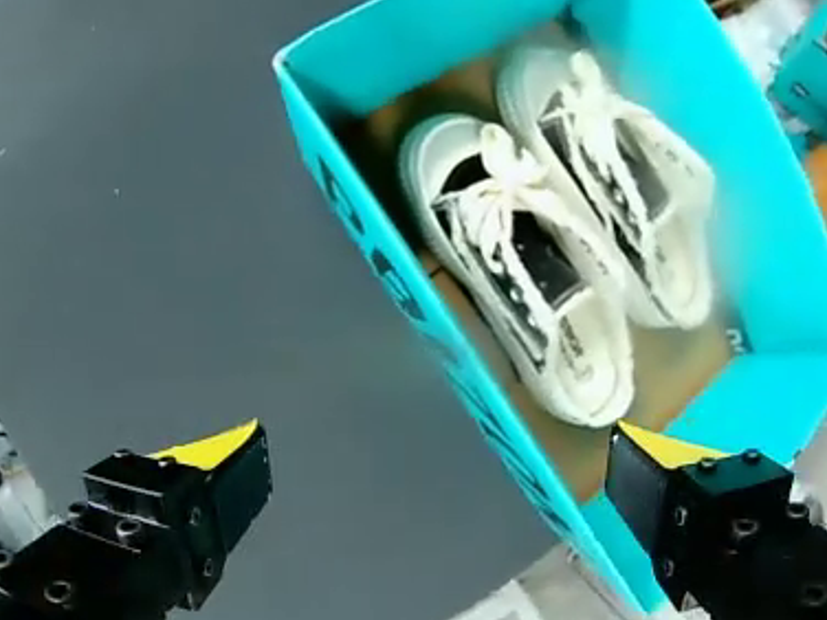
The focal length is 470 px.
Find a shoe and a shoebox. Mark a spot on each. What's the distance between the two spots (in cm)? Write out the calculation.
Shoe: at (539, 271), depth ≈ 29.7 cm
Shoebox: at (364, 73), depth ≈ 27.8 cm
Offset in the image plane ≈ 17.1 cm
Depth offset = 29.7 - 27.8 = 1.9 cm
Distance = √(offset in the image plane² + depth offset²) = √(17.1² + 1.9²) = 17.2 cm
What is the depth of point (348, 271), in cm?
35.3
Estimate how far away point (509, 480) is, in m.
0.370
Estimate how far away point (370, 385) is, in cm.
35.1
